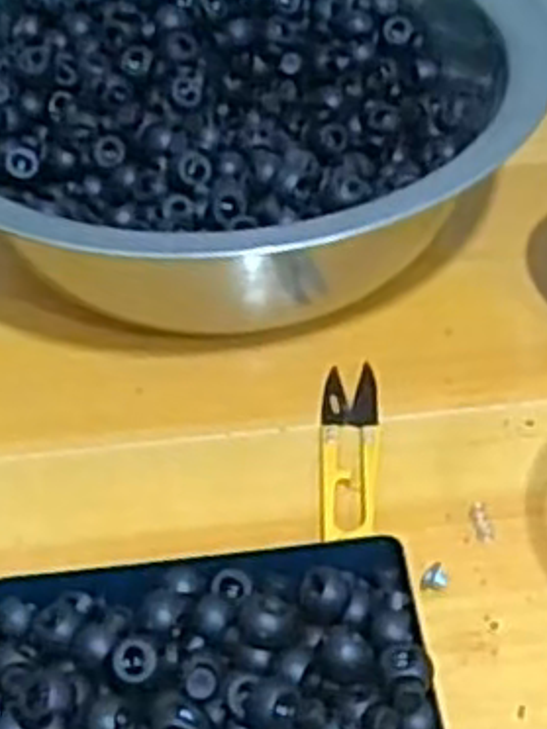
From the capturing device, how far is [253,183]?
48.7 cm

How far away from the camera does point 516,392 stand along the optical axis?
0.52 metres

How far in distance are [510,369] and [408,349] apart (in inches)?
1.77

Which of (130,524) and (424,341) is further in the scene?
(424,341)

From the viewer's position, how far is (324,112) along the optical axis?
59.7cm

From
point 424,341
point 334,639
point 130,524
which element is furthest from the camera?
point 424,341

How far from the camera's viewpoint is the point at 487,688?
0.41 meters

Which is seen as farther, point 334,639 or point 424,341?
point 424,341

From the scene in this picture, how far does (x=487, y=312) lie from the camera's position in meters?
0.55

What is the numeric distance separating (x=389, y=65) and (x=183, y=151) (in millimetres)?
140

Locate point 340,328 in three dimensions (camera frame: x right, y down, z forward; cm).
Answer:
(3.0, -1.5, 54.5)

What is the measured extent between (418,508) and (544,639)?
72 mm

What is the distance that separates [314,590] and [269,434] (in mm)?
114

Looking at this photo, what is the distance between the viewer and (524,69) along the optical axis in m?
0.53

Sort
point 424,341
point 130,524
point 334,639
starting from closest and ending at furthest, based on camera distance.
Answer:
point 334,639, point 130,524, point 424,341

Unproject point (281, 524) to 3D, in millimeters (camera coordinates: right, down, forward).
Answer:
(3, 61, 460)

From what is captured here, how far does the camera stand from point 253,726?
14.50 inches

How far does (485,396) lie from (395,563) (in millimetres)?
124

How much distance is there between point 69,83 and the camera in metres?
0.58

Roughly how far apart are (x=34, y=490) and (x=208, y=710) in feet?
0.48

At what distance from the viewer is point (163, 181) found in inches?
20.40

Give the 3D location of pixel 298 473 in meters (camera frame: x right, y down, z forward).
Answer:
(0.010, 0.043, 0.481)
